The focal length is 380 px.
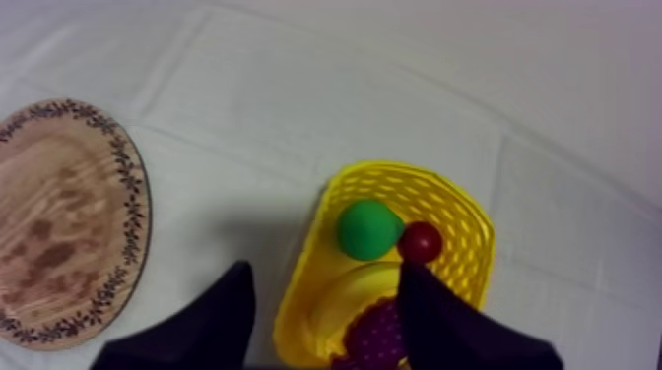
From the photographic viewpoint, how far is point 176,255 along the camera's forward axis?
0.37 m

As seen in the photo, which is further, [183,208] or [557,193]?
[557,193]

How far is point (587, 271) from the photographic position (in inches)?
18.81

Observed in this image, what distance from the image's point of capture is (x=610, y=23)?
1.063ft

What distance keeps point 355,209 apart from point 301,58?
211 millimetres

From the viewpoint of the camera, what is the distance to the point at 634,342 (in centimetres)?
46.8

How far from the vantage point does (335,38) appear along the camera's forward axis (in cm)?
48.0

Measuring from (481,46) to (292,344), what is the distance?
39.8 cm

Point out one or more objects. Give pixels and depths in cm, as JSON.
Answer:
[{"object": "small red fruit", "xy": [422, 241], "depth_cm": 39.4}, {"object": "board", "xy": [59, 222], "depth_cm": 34.9}, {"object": "banana", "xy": [343, 294], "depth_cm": 39.1}, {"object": "green pear", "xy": [368, 228], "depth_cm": 37.0}]

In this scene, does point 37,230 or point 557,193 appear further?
point 557,193

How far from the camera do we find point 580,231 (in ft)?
1.61

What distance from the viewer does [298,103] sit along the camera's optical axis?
44.7 centimetres

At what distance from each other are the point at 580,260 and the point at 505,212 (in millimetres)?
158

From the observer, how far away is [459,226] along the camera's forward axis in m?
0.39

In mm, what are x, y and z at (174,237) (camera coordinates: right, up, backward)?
(-178, -55, -379)

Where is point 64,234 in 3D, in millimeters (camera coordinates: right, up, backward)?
(-313, -55, -348)

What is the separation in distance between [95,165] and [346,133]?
30.0cm

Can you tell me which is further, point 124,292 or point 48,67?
point 48,67
